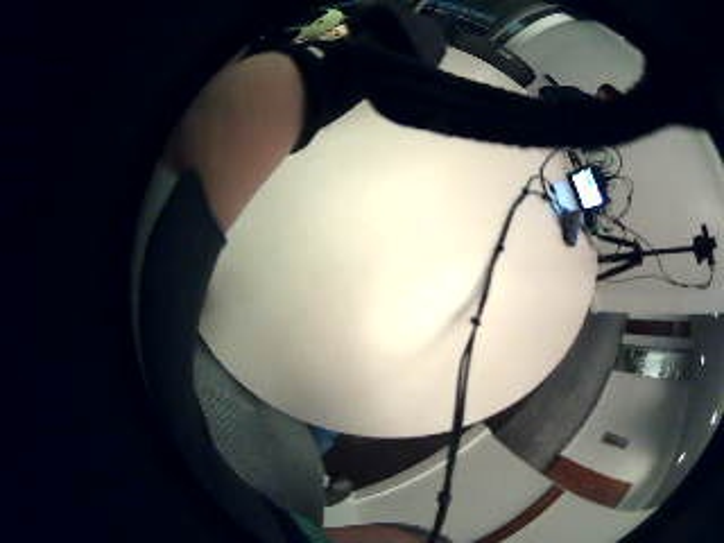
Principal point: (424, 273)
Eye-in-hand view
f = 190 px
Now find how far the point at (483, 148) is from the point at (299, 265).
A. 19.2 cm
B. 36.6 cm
B
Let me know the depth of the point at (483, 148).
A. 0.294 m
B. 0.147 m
A
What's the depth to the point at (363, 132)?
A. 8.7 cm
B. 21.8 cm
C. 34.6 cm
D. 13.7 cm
B
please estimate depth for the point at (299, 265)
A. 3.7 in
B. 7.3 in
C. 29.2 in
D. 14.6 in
B
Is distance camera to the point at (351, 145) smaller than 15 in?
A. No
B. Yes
B
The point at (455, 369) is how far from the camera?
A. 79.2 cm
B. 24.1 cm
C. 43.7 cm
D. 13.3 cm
B
